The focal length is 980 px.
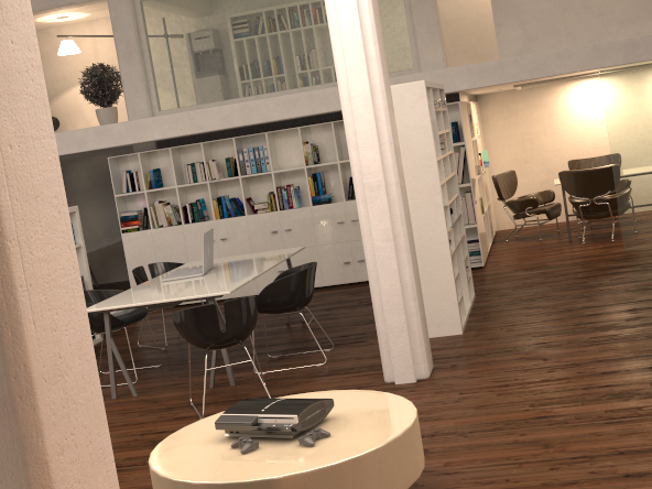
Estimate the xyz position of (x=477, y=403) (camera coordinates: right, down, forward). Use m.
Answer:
(1.21, 1.27, 7.77)

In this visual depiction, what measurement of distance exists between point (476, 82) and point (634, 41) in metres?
2.23

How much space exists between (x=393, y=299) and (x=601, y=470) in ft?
10.0

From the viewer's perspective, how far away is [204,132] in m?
14.7

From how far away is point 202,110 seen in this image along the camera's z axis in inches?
573

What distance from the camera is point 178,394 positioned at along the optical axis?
9.76 m

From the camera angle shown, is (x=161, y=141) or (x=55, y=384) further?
(x=161, y=141)

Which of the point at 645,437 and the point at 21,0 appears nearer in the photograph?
the point at 21,0

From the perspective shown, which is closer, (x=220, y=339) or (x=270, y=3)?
(x=220, y=339)

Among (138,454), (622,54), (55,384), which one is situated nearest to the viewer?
(55,384)

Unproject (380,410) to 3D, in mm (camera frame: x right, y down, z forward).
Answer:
(336, 1017, 6023)

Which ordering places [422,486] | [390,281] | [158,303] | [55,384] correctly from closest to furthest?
1. [55,384]
2. [422,486]
3. [390,281]
4. [158,303]

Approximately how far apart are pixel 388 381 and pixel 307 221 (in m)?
6.30

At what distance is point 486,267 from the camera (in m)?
14.5

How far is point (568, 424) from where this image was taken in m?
6.89

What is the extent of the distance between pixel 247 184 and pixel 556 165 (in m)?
6.36

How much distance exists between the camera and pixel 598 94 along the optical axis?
17911mm

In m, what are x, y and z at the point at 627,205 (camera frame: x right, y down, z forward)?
(4.32, -0.56, 13.81)

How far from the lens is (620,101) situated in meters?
13.6

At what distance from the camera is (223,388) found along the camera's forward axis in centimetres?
973

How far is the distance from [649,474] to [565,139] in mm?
13088

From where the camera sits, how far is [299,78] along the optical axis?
15.3 metres

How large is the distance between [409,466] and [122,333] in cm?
907
